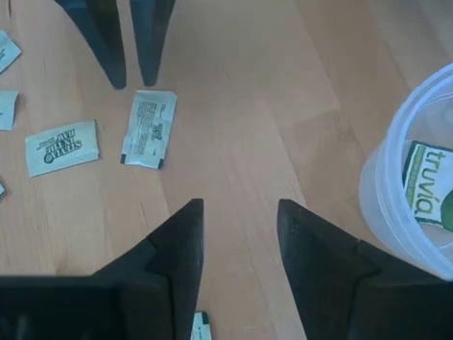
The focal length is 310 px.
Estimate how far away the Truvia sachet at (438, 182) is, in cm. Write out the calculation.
Physical size ≈ 5.0 cm
Edges: (428, 223), (447, 148)
Size in the image = √((447 − 428)² + (223 − 148)²) = 77 px
Distance from the camera = focal length × physical size / size in the image = 310 × 5.0 / 77 = 20.1 cm
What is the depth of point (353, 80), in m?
0.225
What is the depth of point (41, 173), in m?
0.248
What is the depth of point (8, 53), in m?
0.279
